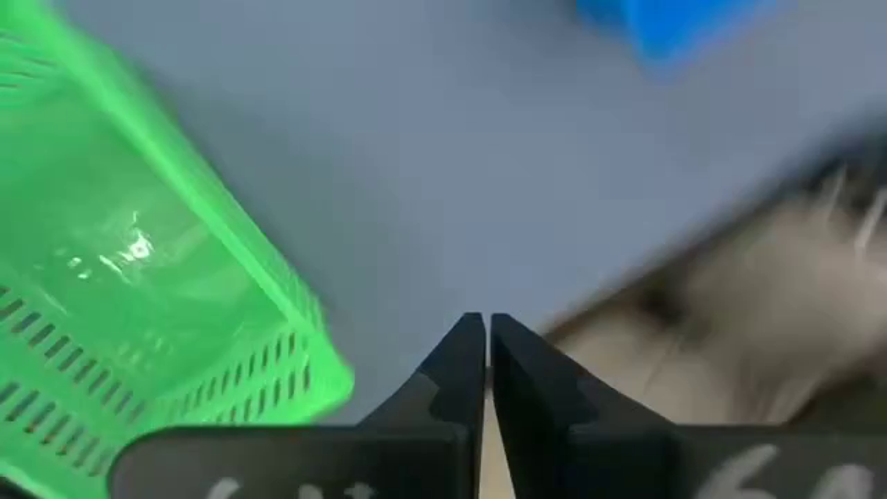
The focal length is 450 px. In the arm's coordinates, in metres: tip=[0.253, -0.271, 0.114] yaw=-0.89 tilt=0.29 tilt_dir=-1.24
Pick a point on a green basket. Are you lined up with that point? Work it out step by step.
Green basket: at (164, 334)
Spot straight below the gripper: (405, 196)
Gap right in the image ≈ -0.116 m
Gap up in the image ≈ -0.057 m
Image right, in the arm's axes = (cos(yaw), sin(yaw)) = (cos(-0.89), sin(-0.89)) = (0.629, -0.777)
Image up, in the arm's axes = (-sin(yaw), cos(yaw)) = (0.777, 0.629)
Move = gap right × image right + gap up × image up = -0.116 × (0.629, -0.777) + (-0.057) × (0.777, 0.629) = (-0.117, 0.054) m
Goal = tip + move = (0.253, -0.271) + (-0.117, 0.054) = (0.136, -0.217) m
Distance to move = √((-0.117)² + 0.054²) = 0.129 m
Lined up (within 0.02 m)? 0.129 ≥ 0.02, so no
